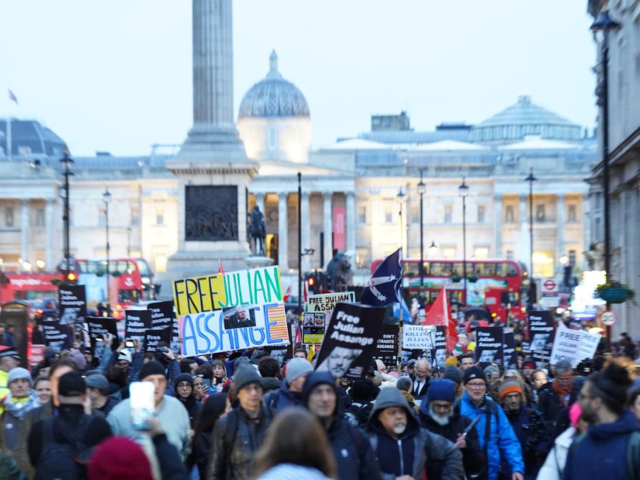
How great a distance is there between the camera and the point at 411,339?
2101cm

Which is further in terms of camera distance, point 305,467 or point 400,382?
point 400,382

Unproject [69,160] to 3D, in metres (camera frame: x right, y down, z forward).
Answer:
(-8.21, -2.60, 48.52)

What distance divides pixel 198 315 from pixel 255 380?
279 inches

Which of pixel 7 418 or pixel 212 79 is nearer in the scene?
pixel 7 418

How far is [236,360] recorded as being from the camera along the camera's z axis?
19540 millimetres

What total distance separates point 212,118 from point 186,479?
1743 inches

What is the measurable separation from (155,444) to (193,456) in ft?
7.85

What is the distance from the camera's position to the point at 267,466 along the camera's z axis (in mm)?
5936

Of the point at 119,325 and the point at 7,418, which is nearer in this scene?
the point at 7,418

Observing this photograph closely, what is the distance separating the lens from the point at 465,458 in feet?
33.2

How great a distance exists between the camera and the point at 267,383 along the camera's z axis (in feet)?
40.7

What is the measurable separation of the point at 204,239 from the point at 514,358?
29942 millimetres

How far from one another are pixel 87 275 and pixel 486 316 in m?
27.5

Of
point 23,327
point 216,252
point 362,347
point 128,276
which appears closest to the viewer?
point 362,347

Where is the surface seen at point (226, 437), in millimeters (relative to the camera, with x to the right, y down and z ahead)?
(-568, 1205, 9028)

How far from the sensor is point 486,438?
10686 mm

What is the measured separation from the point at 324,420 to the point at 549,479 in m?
1.33

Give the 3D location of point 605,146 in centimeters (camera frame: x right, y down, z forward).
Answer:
(466, -152, 2415)

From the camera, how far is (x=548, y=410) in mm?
12753

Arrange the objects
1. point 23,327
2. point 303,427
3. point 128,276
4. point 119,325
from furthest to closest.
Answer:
point 128,276 → point 119,325 → point 23,327 → point 303,427

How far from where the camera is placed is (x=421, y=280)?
66902 mm

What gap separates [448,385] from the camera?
32.0 feet
